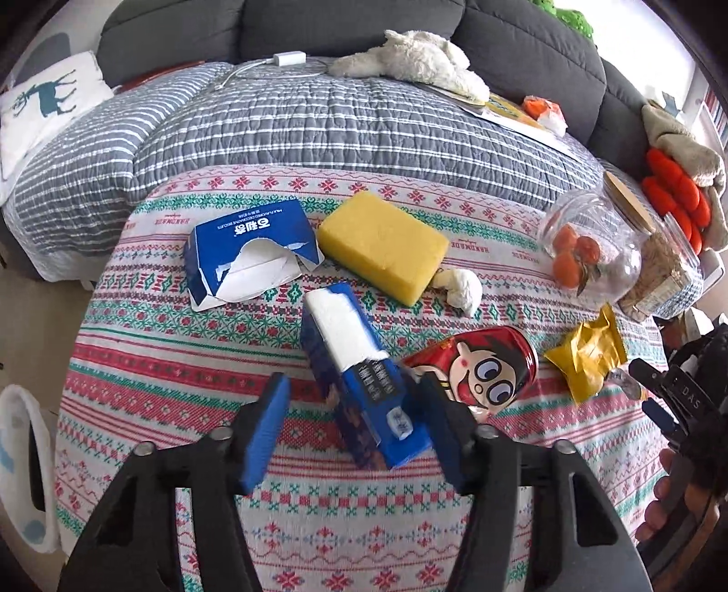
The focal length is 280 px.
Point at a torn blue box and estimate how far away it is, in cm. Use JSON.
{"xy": [248, 254], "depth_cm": 18.9}
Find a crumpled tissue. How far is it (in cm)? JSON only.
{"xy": [459, 287], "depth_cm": 19.8}
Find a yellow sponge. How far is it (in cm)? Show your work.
Location: (382, 246)
Edge pixels: (333, 211), (433, 276)
Apparent span = √((433 - 333)² + (276 - 211)²) = 119 px
Physical span ≈ 8.6 cm
Distance from the camera = focal length × physical span / apparent span = 280 × 8.6 / 119 = 20.2 cm
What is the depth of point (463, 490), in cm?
6.2
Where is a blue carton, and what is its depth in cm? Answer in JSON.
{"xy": [364, 386], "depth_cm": 11.3}
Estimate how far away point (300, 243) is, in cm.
19.9
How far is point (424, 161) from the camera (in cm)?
27.9
